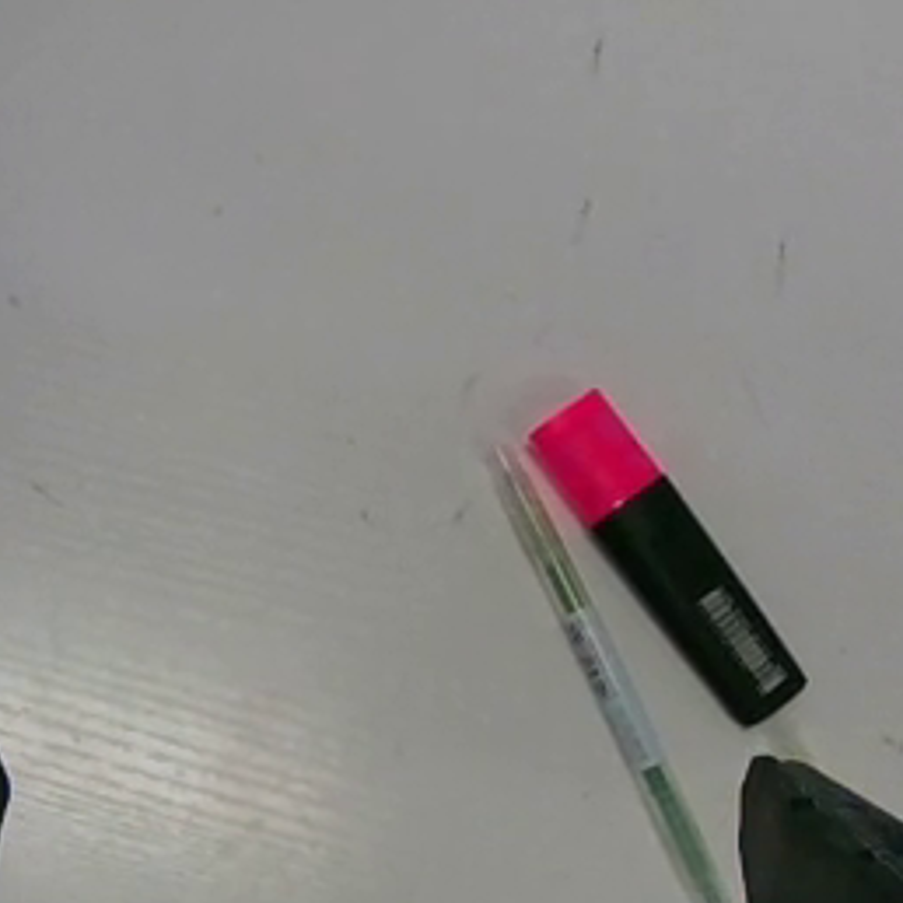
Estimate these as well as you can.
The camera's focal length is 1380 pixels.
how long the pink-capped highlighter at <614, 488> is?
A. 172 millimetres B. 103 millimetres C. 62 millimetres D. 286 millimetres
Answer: B. 103 millimetres
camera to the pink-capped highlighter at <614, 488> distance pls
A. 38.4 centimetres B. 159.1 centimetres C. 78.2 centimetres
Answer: A. 38.4 centimetres
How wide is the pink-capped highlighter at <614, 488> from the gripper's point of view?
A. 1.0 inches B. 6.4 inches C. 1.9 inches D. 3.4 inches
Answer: A. 1.0 inches
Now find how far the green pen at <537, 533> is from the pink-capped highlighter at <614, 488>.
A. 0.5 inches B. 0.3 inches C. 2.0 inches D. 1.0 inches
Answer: D. 1.0 inches
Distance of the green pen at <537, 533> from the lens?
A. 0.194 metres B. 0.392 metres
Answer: B. 0.392 metres
